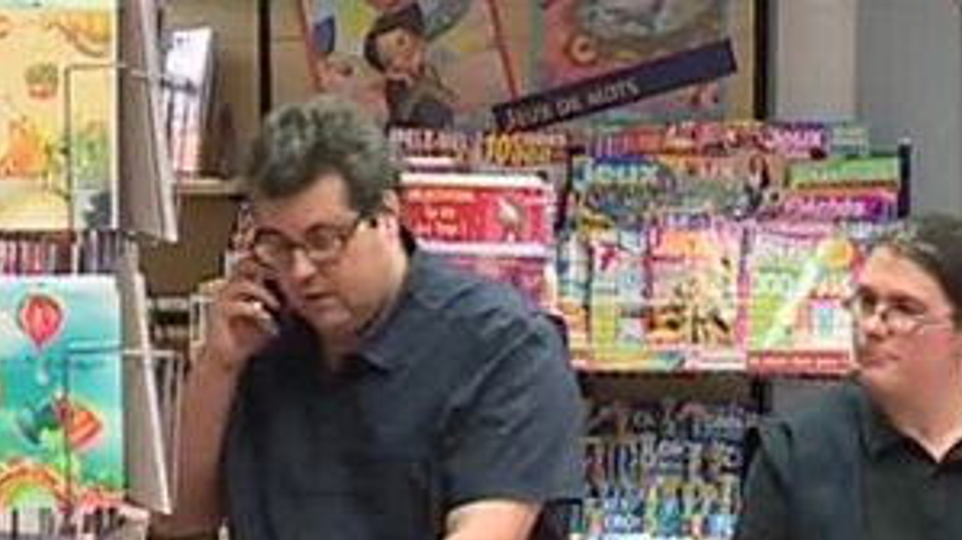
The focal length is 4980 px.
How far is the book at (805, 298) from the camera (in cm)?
1066.3
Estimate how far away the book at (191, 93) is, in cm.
1121.7
